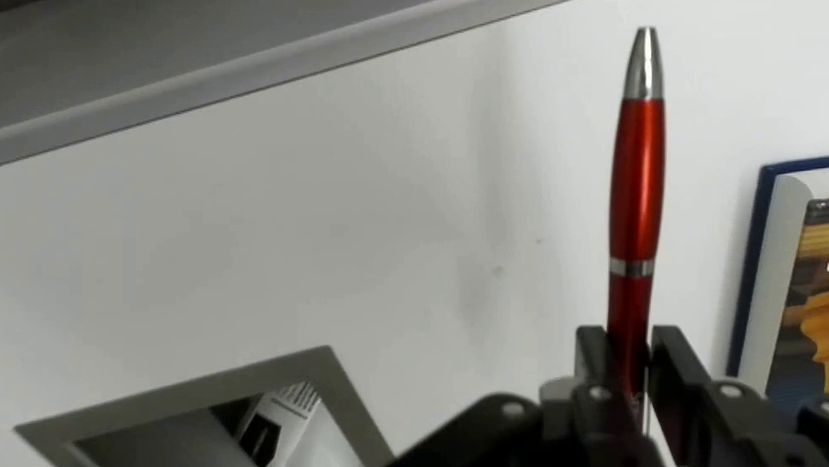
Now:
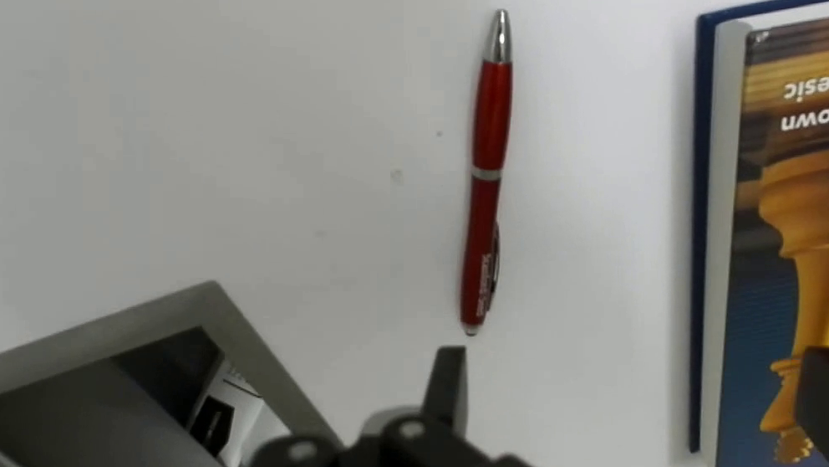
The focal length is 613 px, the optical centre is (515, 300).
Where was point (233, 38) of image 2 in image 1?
[385, 166]
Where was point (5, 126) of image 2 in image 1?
[183, 222]
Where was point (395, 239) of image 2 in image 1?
[486, 320]
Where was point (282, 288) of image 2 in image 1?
[383, 353]
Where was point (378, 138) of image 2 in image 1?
[487, 243]
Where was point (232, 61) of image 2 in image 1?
[380, 182]
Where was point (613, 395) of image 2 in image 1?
hidden
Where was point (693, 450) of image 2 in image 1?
out of view
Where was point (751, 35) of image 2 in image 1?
[811, 203]
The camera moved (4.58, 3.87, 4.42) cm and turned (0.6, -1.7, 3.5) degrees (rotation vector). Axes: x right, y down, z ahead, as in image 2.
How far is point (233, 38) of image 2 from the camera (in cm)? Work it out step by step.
In image 1: (385, 166)
Lens distortion: small
Without the rotation = (385, 166) rotated by (-0.6, 1.7, -3.5) degrees = (396, 181)
Parallax in x = 396 - 233 = 163 px
Pixels from centre = 396 - 515 = -119 px
Depth = (focal length × move right - pixels from centre × move ahead) / parallax = (613 × 4.58 - (-119) × 4.42) / 163 = (2807.54 - (-525.98)) / 163 = 3333.52 / 163 = 20.5 cm
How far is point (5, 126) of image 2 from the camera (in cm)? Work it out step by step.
In image 1: (183, 222)
Lens distortion: small
Without the rotation = (183, 222) rotated by (-0.6, 1.7, -3.5) degrees = (203, 249)
Parallax in x = 203 - 5 = 198 px
Pixels from centre = 203 - 515 = -312 px
Depth = (focal length × move right - pixels from centre × move ahead) / parallax = (613 × 4.58 - (-312) × 4.42) / 198 = (2807.54 - (-1379.04)) / 198 = 4186.58 / 198 = 21.1 cm
